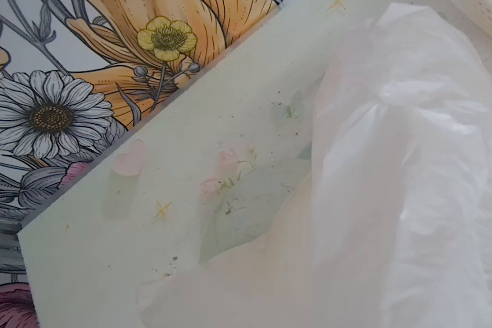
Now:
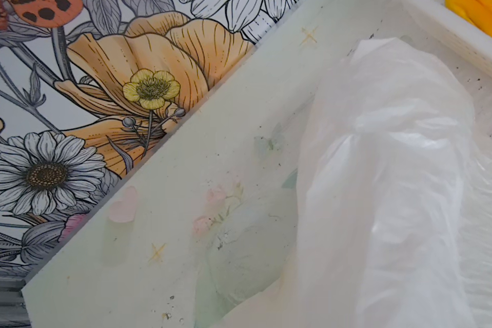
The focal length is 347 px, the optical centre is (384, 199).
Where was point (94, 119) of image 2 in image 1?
[105, 64]
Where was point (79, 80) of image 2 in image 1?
[92, 20]
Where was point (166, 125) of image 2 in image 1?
[179, 79]
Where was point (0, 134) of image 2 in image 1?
[5, 68]
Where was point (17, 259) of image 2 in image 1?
[14, 202]
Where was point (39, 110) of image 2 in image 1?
[47, 47]
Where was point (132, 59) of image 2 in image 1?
[150, 4]
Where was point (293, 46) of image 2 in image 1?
[320, 11]
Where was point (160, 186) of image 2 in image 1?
[169, 143]
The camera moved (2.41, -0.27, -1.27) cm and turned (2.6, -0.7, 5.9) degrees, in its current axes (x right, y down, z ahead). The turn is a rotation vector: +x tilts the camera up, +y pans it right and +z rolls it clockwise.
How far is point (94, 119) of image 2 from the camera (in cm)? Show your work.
Same point in image 1: (105, 64)
Lens distortion: small, but non-square pixels can throw off triangulation
Depth by eye ≈ 44.4 cm
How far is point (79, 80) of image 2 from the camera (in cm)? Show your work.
Same point in image 1: (92, 20)
Lens distortion: small, but non-square pixels can throw off triangulation
Depth by eye ≈ 40.5 cm
